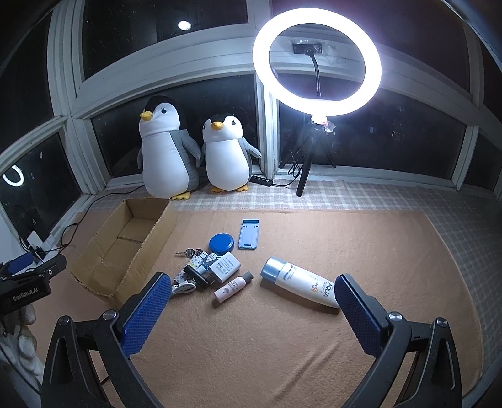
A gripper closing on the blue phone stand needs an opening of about 1.6 inches.
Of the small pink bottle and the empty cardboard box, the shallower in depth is the small pink bottle.
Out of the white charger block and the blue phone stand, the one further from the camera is the blue phone stand.
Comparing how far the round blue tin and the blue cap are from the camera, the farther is the round blue tin.
